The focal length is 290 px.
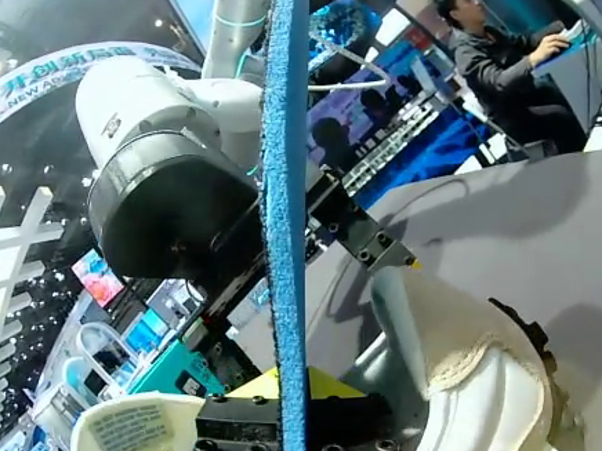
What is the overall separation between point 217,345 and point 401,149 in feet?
8.354

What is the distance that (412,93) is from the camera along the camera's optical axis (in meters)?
2.336

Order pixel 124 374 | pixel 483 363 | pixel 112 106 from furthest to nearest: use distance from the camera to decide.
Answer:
pixel 124 374 → pixel 112 106 → pixel 483 363

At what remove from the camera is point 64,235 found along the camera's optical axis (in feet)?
16.682

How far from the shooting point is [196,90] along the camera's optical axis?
270 millimetres

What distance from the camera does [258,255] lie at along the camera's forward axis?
0.527ft

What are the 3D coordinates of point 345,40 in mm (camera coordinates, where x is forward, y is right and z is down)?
(2232, 381, -1681)

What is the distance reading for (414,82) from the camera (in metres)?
2.197

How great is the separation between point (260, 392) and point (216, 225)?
8.6cm

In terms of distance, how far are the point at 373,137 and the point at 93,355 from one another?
18.579 ft

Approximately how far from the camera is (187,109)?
183mm

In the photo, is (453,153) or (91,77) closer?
(91,77)

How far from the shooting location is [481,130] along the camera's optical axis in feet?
7.272

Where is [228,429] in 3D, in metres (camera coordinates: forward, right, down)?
(0.062, -0.020, 0.054)

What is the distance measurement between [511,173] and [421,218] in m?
0.183

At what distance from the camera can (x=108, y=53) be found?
315.2 centimetres

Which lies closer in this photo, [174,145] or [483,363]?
[483,363]

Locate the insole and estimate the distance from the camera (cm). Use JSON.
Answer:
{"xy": [286, 208], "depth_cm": 5.9}
